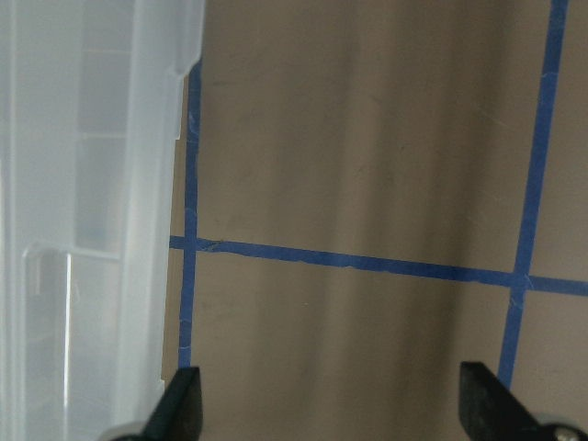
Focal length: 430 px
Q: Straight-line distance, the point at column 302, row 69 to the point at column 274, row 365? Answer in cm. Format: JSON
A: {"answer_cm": 21.8}
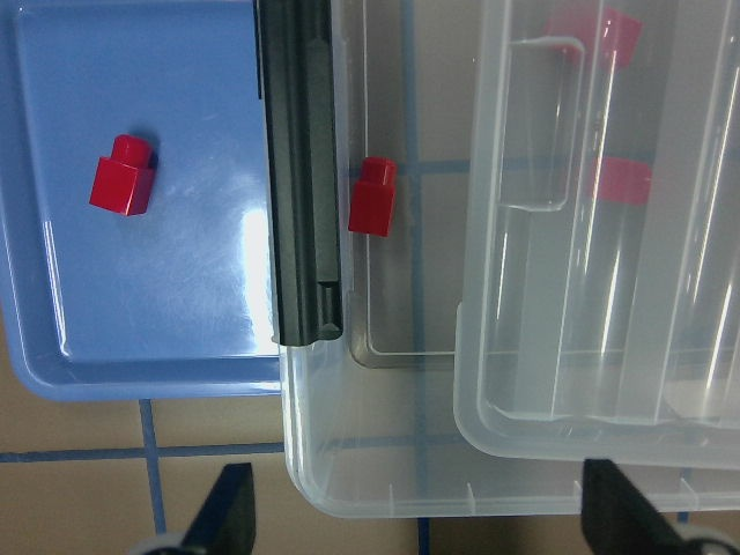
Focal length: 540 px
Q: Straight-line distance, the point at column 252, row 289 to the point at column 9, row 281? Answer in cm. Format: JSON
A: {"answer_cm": 18.8}
